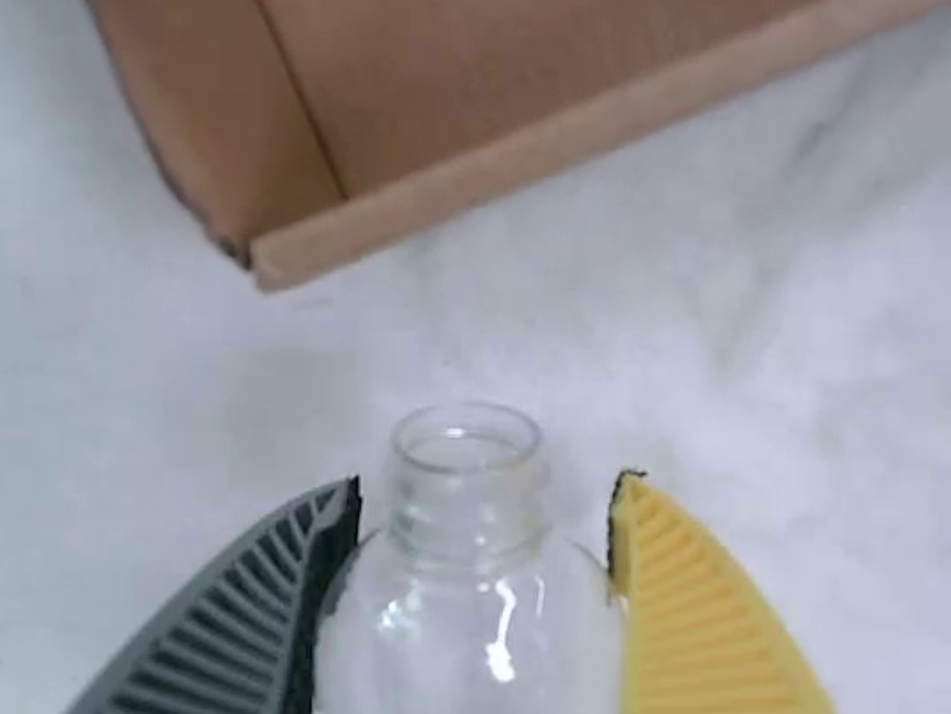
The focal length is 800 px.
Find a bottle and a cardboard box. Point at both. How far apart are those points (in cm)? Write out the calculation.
Bottle: pixel (471, 633), depth ≈ 9.7 cm
Cardboard box: pixel (330, 100), depth ≈ 12.6 cm
Difference in the image plane ≈ 7.8 cm
Depth difference = 12.6 − 9.7 = 2.9 cm
Straight-line distance = √(difference in the image plane² + depth difference²) = √(7.8² + 2.9²) = 8.3 cm
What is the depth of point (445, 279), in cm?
13.2
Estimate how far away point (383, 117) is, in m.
0.125
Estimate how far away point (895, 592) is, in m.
0.134
